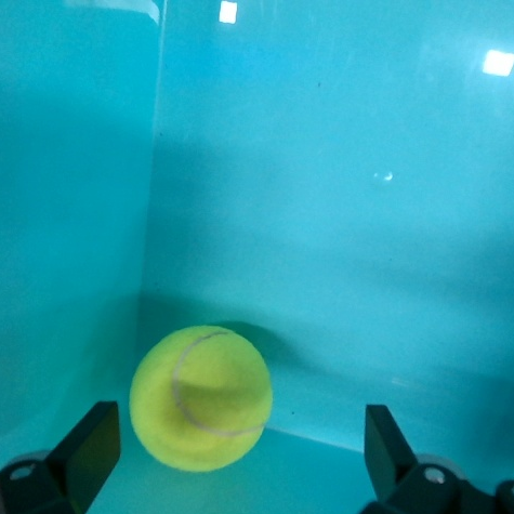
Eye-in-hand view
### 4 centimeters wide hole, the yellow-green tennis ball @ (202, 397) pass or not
No.

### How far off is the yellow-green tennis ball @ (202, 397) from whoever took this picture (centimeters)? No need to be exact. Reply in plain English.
In this image, the depth of the yellow-green tennis ball @ (202, 397) is roughly 17 centimeters.

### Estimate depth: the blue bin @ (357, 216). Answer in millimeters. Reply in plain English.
From the viewpoint of this photo, the blue bin @ (357, 216) is 193 millimeters away.

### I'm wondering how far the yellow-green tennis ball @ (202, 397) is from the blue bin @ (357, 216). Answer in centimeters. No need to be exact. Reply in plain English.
As the crow flies, the blue bin @ (357, 216) to the yellow-green tennis ball @ (202, 397) is 10 centimeters.

